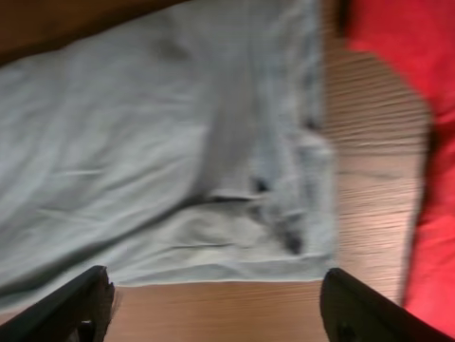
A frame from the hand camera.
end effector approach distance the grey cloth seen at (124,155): 9.1 centimeters
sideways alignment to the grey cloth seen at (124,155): Left: 5.2 centimeters
